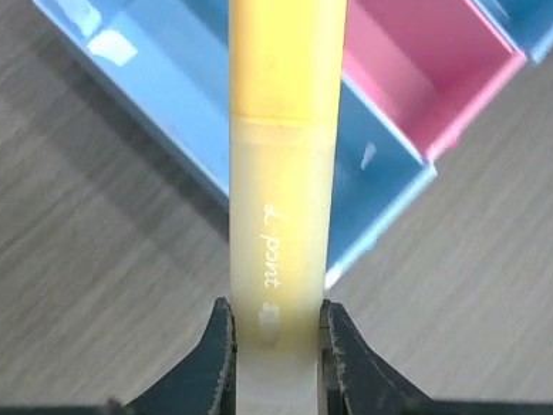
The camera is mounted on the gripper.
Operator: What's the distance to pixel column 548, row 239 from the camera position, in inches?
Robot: 13.5 inches
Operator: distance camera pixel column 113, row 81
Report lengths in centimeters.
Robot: 24.2 centimeters
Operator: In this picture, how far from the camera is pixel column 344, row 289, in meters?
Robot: 0.313 meters
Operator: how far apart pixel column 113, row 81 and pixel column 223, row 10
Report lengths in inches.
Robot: 3.4 inches
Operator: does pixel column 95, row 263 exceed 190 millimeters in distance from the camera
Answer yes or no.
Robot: Yes
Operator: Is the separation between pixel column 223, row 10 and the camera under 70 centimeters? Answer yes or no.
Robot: Yes
